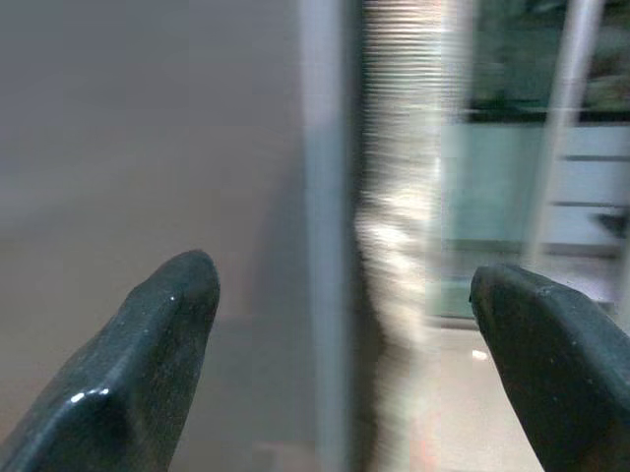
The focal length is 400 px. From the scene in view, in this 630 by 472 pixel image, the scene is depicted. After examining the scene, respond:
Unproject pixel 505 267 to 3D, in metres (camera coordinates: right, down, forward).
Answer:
(0.043, 0.007, 0.092)

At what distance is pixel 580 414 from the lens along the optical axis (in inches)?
2.47

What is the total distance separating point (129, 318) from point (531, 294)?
0.238 ft

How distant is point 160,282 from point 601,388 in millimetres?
75

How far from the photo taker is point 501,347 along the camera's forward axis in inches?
3.42

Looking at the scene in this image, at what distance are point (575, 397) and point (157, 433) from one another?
0.068 metres

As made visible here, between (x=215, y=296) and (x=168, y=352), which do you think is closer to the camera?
(x=168, y=352)

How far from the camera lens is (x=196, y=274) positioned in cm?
8.4

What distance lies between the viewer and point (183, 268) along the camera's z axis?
8.3 cm

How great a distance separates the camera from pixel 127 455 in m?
0.061

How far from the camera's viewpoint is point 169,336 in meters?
0.069

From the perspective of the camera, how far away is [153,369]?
0.210ft

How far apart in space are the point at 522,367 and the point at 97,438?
75 millimetres

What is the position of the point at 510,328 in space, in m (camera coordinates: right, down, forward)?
(0.040, 0.019, 0.083)

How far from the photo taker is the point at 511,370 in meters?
0.083

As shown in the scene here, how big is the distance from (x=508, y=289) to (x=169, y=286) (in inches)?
2.71

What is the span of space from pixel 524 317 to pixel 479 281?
2.2cm

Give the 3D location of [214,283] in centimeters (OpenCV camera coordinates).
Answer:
(-2.4, 1.1, 9.5)

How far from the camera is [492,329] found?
0.297ft

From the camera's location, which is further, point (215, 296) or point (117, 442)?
point (215, 296)

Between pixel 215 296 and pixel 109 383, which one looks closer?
pixel 109 383
